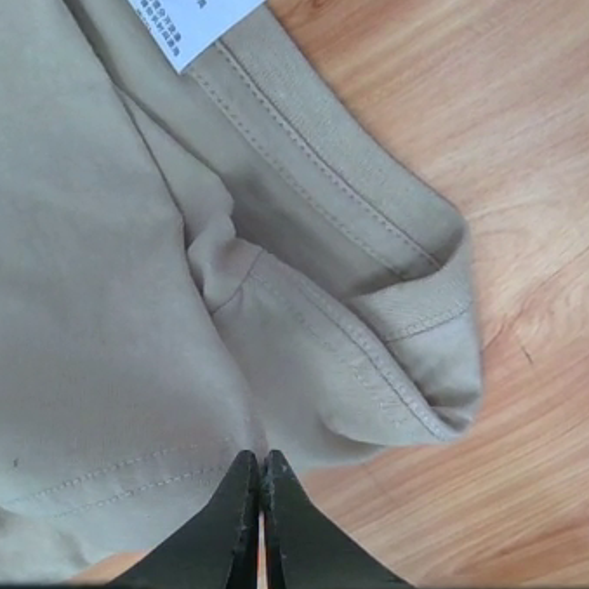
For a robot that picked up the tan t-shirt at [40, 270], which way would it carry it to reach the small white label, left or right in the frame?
Right

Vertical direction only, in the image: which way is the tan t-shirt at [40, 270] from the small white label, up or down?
Down

